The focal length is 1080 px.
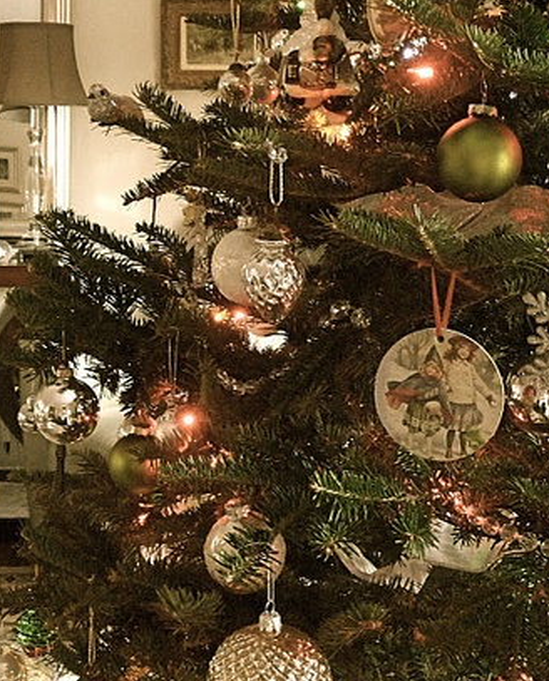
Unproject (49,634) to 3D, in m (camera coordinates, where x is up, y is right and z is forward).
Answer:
(-0.28, -0.22, 1.06)

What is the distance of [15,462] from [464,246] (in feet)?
8.68

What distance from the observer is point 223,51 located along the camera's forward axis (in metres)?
2.84

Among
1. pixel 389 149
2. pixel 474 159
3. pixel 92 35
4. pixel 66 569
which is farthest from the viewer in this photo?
pixel 92 35

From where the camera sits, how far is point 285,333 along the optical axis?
3.18ft

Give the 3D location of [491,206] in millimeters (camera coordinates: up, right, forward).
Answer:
(98, 159, 784)

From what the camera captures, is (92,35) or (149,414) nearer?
(149,414)

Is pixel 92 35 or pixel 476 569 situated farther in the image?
pixel 92 35

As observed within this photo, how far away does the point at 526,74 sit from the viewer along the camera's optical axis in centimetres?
68

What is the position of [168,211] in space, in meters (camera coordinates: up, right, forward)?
(0.34, -0.28, 2.85)

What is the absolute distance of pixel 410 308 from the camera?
2.84ft

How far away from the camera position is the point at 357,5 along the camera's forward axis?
3.46ft

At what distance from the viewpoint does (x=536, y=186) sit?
81cm

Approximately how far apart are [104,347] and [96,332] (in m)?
0.02

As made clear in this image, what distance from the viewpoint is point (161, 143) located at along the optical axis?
1001 millimetres

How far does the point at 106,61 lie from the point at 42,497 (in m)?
1.98

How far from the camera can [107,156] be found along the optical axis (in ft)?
9.35

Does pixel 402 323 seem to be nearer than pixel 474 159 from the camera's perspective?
No

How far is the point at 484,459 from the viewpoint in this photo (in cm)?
84

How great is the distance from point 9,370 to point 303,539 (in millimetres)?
2101

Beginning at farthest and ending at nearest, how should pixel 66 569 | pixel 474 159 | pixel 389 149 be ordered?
pixel 66 569 → pixel 389 149 → pixel 474 159

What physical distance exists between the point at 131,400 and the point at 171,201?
179cm

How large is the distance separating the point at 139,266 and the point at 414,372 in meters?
0.50
